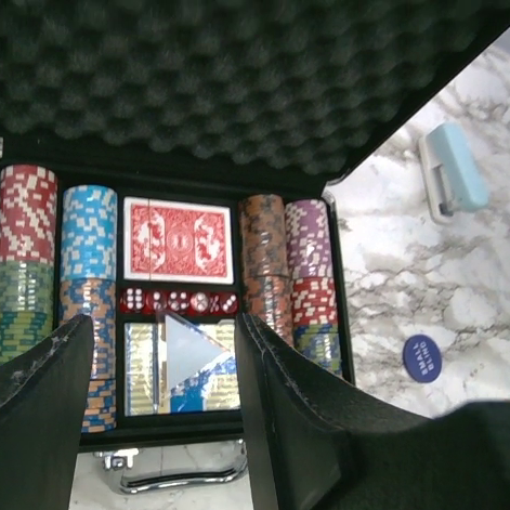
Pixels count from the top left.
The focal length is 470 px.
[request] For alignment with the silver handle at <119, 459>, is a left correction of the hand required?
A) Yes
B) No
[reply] A
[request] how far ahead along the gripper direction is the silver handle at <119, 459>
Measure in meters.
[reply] 0.021 meters
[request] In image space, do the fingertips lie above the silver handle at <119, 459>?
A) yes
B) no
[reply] A
